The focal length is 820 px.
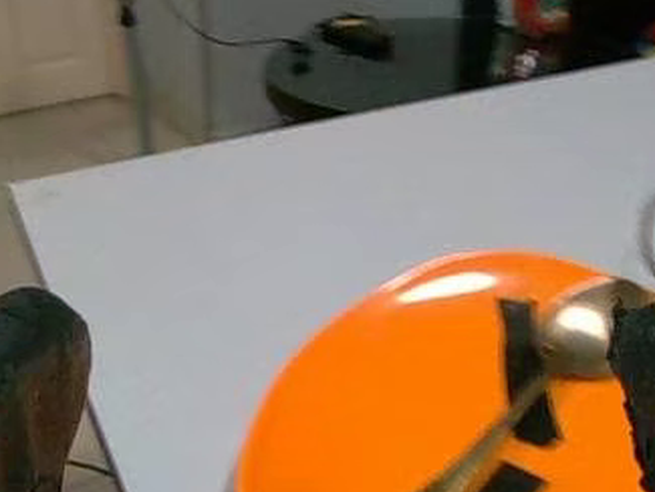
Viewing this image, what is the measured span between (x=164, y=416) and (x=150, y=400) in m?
0.013

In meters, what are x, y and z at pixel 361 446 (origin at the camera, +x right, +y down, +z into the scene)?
(0.012, 0.074, 0.299)

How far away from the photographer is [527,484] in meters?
0.280

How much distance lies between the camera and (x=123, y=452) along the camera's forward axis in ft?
1.024

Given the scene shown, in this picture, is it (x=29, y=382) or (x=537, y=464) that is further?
(x=537, y=464)

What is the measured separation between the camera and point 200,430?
32.3cm

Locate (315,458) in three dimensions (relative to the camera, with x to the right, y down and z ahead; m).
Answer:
(-0.004, 0.076, 0.290)

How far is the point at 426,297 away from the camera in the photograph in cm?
36.9

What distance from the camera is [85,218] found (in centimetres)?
49.8

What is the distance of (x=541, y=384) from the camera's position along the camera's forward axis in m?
0.319

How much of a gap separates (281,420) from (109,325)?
0.428ft

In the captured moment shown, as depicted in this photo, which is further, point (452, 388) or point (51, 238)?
point (51, 238)

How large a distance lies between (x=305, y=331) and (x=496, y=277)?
0.300ft

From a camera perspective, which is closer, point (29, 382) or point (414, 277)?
point (29, 382)

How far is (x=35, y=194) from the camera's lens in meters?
0.527

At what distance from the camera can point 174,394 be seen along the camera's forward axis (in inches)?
13.56

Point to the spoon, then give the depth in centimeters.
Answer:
(480, 468), 28.7 centimeters

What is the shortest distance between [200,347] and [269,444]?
9.7 cm
